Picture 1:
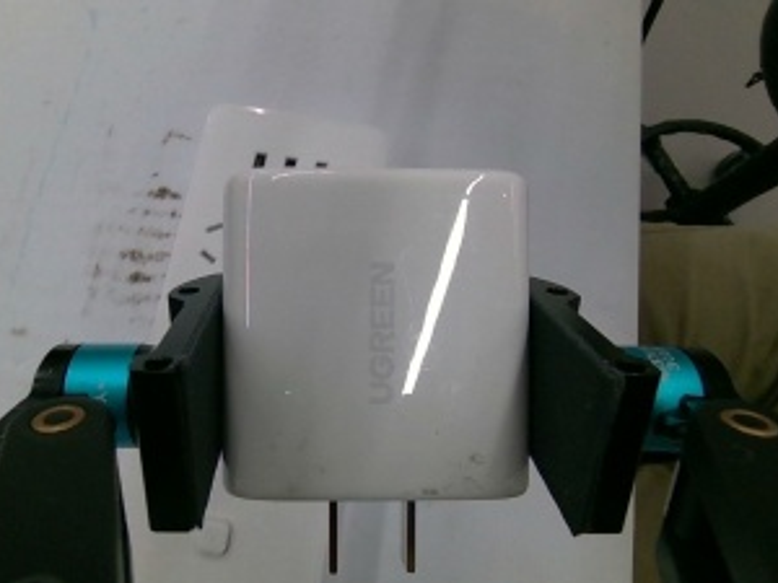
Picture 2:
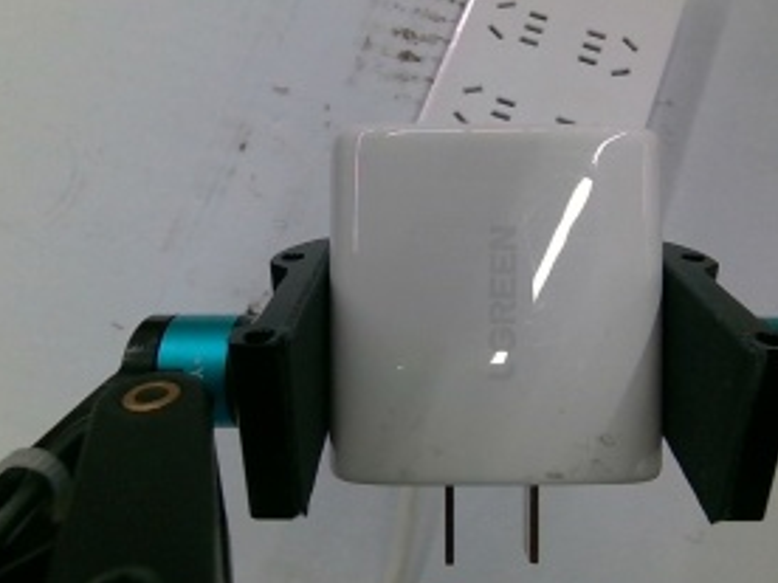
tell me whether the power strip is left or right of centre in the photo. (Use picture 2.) Right.
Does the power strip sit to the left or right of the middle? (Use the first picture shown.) Left.
